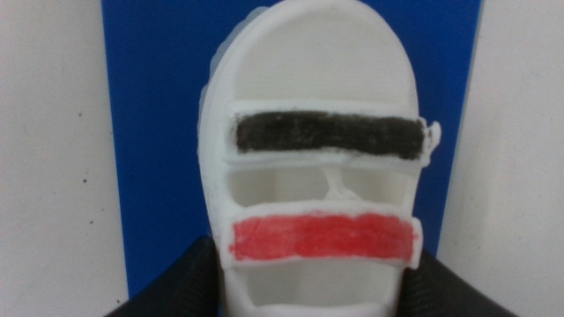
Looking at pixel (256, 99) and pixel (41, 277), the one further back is pixel (41, 277).
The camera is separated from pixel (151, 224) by 12.7 centimeters.
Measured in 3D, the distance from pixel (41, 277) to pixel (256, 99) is 9.7 centimeters.
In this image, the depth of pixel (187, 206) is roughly 12.6 centimeters.
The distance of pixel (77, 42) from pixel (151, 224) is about 5.8 centimeters.
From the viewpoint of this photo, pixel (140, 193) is 12.4 centimeters away.
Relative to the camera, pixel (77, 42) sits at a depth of 11.3 centimeters.
